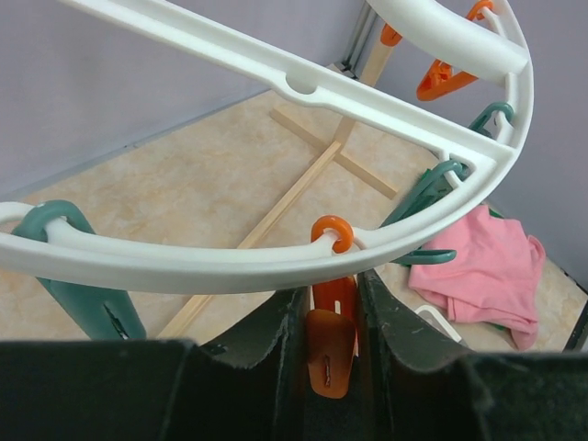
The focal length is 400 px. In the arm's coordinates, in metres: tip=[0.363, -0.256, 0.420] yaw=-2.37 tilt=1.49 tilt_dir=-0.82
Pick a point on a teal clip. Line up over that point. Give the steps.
Teal clip: pixel (100, 307)
Where the gripper would land: (238, 425)
Gap right in the image: about -0.068 m
Gap up in the image: about -0.030 m, ignoring height (the point only appears above the landing spot because of the viewpoint)
Image right, in the arm's axes = (cos(yaw), sin(yaw)) = (cos(-2.37), sin(-2.37)) = (-0.717, -0.697)
Image up, in the arm's axes = (-sin(yaw), cos(yaw)) = (0.697, -0.717)
Move = gap right * image right + gap up * image up = -0.068 * (-0.717, -0.697) + (-0.030) * (0.697, -0.717) = (0.028, 0.069) m
New position = tip + move = (0.363, -0.256) + (0.028, 0.069) = (0.391, -0.187) m
Distance to move = sqrt(0.028^2 + 0.069^2) = 0.074 m
Lined up before the move (within 0.02 m)? 0.074 >= 0.02, so no
